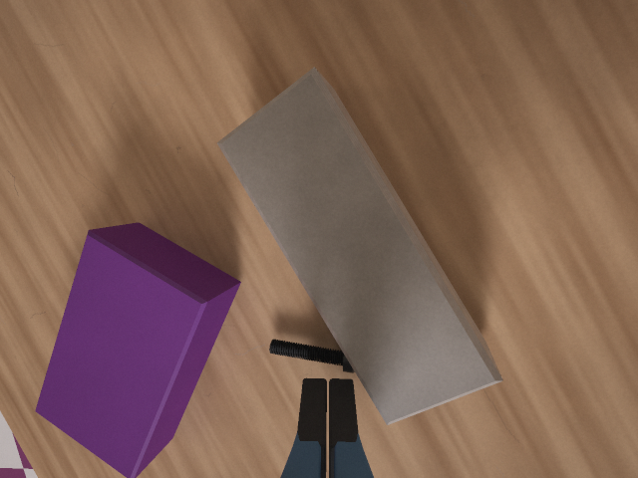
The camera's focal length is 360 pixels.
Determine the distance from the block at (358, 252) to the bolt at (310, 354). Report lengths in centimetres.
It's about 4.6 cm.
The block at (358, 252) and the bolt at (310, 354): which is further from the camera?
The bolt is further away.
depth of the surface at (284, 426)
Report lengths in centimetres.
I'd estimate 12.8 cm.
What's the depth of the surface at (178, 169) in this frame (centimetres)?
It's roughly 12.3 cm from the lens.
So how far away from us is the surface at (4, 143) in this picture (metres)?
About 0.141 m from the camera.
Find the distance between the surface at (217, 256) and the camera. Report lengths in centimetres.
The depth is 12.5 cm.
